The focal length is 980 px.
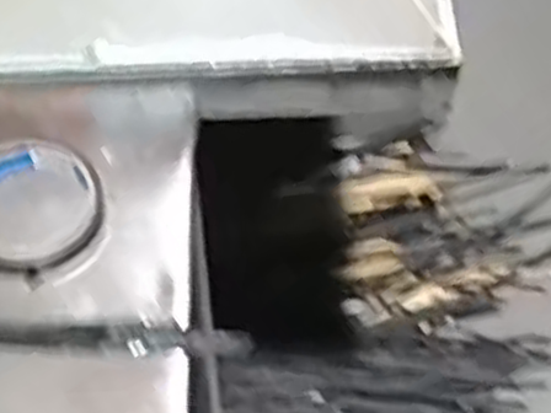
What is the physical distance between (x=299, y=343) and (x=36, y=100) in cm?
78.6

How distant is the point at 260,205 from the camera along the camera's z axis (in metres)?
1.380

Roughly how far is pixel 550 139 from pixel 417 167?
0.252 metres

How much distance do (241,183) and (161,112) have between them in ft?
2.419

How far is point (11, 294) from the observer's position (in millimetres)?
541

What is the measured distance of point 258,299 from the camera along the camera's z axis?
134.6 centimetres

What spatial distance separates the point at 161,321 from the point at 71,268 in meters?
0.064

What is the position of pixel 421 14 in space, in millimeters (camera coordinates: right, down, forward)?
(97, -128, 667)

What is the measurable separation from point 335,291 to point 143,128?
0.806 metres

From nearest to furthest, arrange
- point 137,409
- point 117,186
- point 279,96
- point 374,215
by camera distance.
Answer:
point 137,409, point 117,186, point 279,96, point 374,215

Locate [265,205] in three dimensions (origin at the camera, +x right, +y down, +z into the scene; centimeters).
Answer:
(-1.6, -0.1, 138.3)

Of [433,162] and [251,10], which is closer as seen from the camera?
[251,10]

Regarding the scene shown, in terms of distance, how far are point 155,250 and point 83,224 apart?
0.045 meters

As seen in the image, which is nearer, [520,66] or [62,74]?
[62,74]

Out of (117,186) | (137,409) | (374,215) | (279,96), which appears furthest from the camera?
(374,215)

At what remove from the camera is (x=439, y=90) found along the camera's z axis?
2.220ft

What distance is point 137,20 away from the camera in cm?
66.9

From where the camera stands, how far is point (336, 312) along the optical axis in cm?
138.2

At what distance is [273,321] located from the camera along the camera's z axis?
134.6cm

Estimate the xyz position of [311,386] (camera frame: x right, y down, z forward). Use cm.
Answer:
(4.8, 24.3, 132.3)

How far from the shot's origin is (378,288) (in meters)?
1.398

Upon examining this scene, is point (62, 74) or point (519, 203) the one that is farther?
point (519, 203)

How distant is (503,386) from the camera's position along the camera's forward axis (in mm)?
1385
